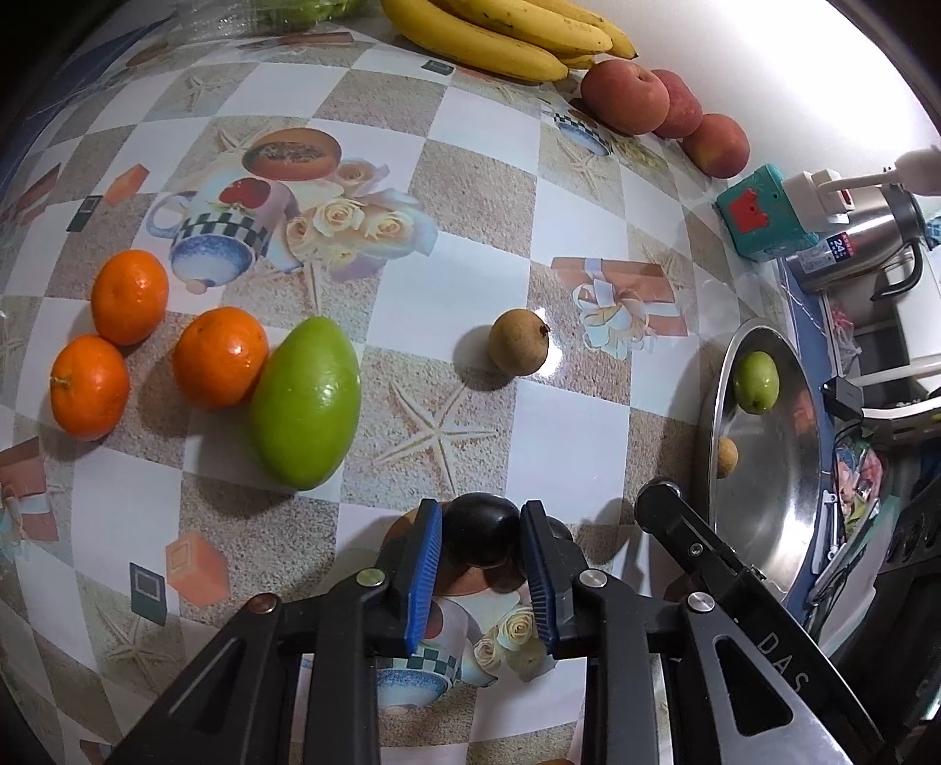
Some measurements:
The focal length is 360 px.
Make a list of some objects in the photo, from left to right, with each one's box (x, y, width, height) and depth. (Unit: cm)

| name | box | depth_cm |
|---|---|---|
| green mango | [249, 317, 112, 173] | 9.4 |
| green jujube fruit | [733, 351, 47, 64] | 18.9 |

